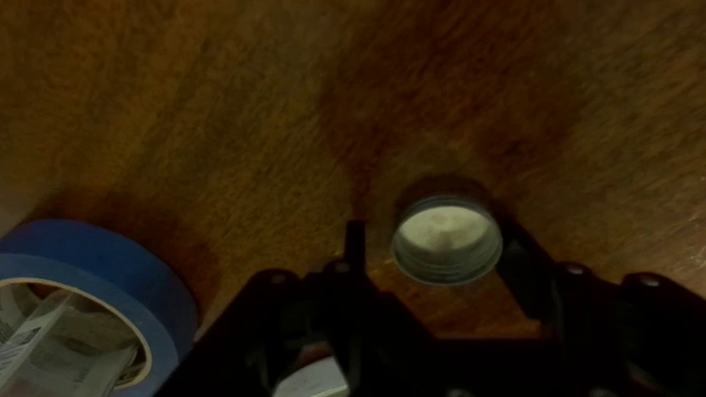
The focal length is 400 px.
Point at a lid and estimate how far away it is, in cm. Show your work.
Pixel: (448, 245)
Edge pixels: (391, 240), (502, 240)
Size in pixels = 502 - 391 = 111 px
Actual size ≈ 4.4 cm
Depth = focal length * actual size / size in pixels = 400 * 4.4 / 111 = 15.9 cm
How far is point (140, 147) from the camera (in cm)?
16.3
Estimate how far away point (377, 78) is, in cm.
13.4
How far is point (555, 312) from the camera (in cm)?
9.9
